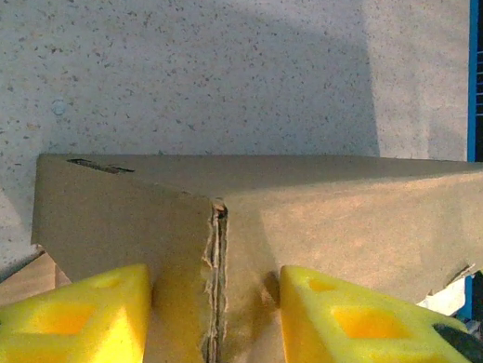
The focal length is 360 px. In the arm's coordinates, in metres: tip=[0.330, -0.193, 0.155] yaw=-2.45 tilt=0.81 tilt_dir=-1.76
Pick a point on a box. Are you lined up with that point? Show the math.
Box: at (215, 223)
Spot straight below the gripper: (212, 284)
Error right in the image ≈ -0.007 m
Error up in the image ≈ 0.018 m
Image right, in the arm's axes = (cos(yaw), sin(yaw)) = (cos(-2.45), sin(-2.45)) = (-0.770, -0.638)
Image up, in the arm's axes = (-sin(yaw), cos(yaw)) = (0.638, -0.770)
Move = error right · image right + error up · image up = -0.007 · (-0.770, -0.638) + 0.018 · (0.638, -0.770) = (0.017, -0.009) m
Goal = tip + move = (0.330, -0.193) + (0.017, -0.009) = (0.347, -0.202) m
Distance to move = √(0.017² + (-0.009)²) = 0.019 m
Lined up (within 0.02 m)? 0.019 < 0.02, so yes
